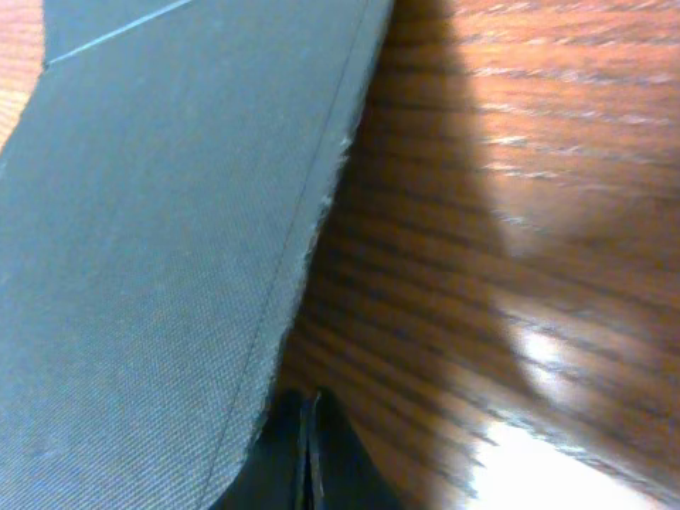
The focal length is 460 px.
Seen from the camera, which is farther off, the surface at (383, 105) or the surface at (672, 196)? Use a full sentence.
Between the surface at (383, 105) and the surface at (672, 196), the object deeper in the scene is the surface at (383, 105).
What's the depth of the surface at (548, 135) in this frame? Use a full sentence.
In camera coordinates, the surface at (548, 135) has a depth of 9.0 cm.
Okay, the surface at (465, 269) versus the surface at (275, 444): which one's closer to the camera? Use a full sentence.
Comparing the surface at (465, 269) with the surface at (275, 444), the nearer to the camera is the surface at (275, 444).
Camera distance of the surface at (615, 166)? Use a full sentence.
From the viewpoint of this photo, the surface at (615, 166) is 8.4 cm away.
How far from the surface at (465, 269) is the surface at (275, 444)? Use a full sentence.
The surface at (465, 269) lies at a distance from the surface at (275, 444) of about 5.5 cm.
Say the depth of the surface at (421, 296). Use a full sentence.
The distance between the lens and the surface at (421, 296) is 10.8 cm.
